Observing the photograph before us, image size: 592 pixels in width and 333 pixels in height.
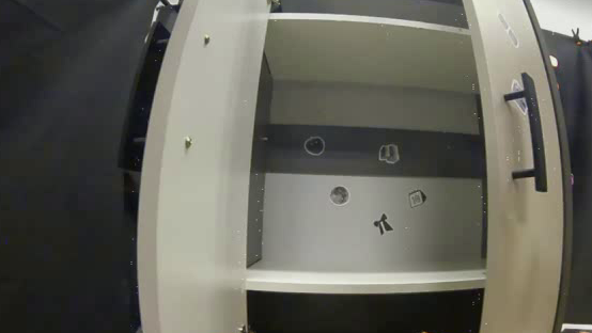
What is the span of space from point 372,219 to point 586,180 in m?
0.819

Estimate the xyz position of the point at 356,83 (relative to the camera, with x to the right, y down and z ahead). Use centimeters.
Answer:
(12.5, -20.3, 71.6)

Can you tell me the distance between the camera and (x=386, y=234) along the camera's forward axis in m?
0.671

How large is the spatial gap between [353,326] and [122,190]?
765mm

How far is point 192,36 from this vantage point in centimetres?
20.8

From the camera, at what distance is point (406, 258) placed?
0.665 m

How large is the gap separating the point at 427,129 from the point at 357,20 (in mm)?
330

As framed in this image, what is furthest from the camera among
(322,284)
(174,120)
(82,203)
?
(82,203)

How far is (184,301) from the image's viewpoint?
0.200m

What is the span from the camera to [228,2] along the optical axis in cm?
27.4

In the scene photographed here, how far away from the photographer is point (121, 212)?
3.045 feet

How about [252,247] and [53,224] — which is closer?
[252,247]

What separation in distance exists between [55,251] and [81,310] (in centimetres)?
18.9

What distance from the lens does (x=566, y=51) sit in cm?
94.8

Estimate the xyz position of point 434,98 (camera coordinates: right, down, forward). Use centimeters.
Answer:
(29.9, -17.5, 70.7)

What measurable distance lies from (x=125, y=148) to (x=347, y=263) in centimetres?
55.4

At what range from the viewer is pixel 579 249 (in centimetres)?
79.6

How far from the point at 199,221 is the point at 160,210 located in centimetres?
6.8

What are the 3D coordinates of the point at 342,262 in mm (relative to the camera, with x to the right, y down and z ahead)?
(90, 218, 667)

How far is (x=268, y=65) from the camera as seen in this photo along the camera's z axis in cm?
65.1

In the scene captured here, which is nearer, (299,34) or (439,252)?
(299,34)

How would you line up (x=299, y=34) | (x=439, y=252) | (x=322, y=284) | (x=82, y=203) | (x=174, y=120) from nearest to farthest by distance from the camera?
(x=174, y=120) → (x=322, y=284) → (x=299, y=34) → (x=439, y=252) → (x=82, y=203)

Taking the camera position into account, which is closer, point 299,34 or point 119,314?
point 299,34
